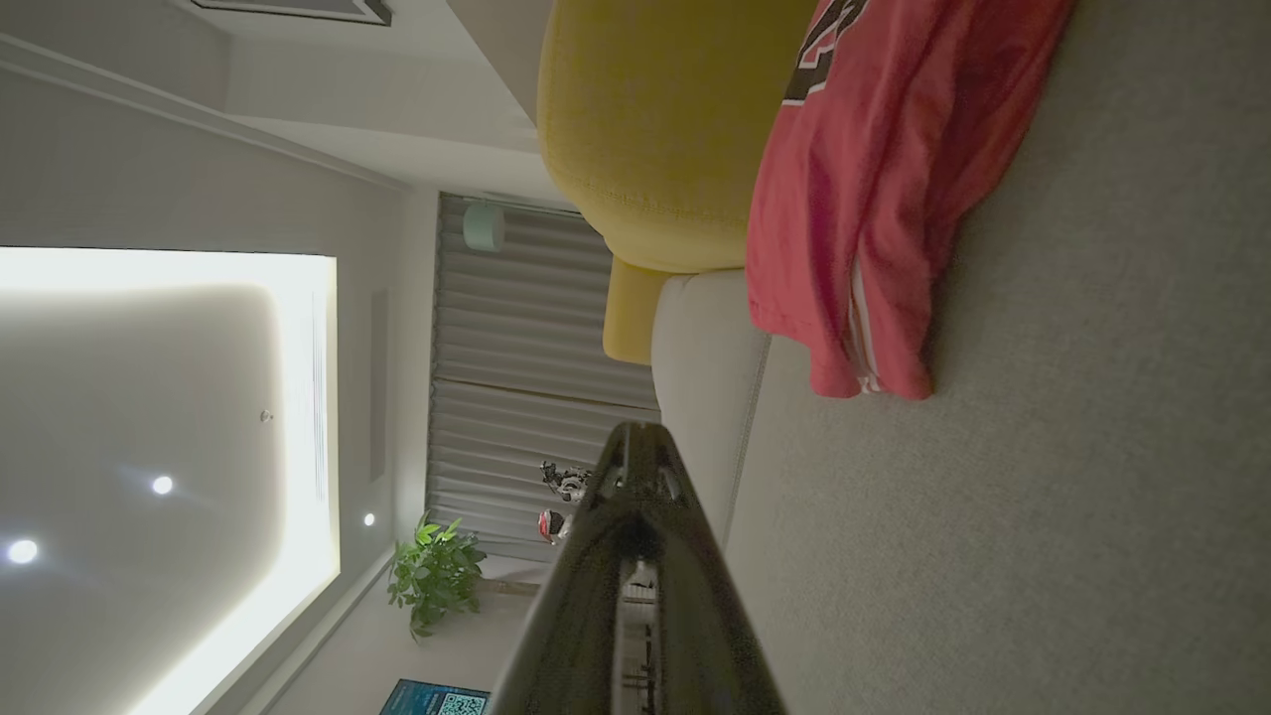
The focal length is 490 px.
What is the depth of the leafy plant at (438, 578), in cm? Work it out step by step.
Actual size ≈ 56.9 cm
Edge pixels: (392, 572), (476, 583)
Size in the image = √((476 − 392)² + (583 − 572)²) = 85 px
Depth = focal length × actual size / size in the image = 490 × 56.9 / 85 = 328.0 cm
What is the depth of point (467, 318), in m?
3.833
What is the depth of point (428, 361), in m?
3.859
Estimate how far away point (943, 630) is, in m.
0.189
